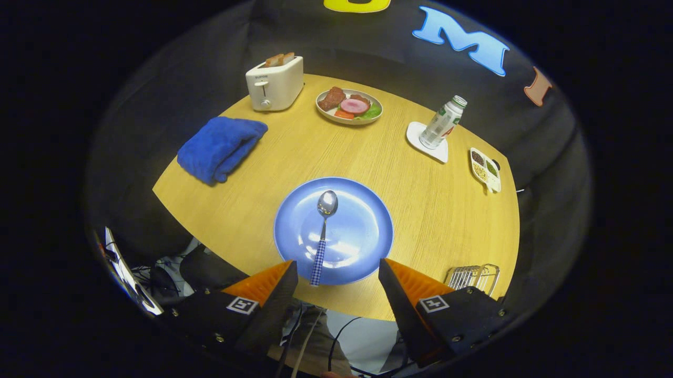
**Could you estimate how far pixel (391, 184) is from the camera? Roughly is fine. Don't use digits.**
thirty-seven centimetres

**How far does the camera sit from pixel (415, 214)? Roughly is fine. Don't use digits.**
thirty-four centimetres

**Now determine: pixel (224, 159) or pixel (404, 184), which is farther from the camera?**
pixel (404, 184)

**Distance of pixel (272, 77) from the lens? Roughly is fine. Don't use digits.**
thirty-one centimetres

**Estimate depth: pixel (210, 201). Roughly is fine. Don't use digits.**
twenty-nine centimetres

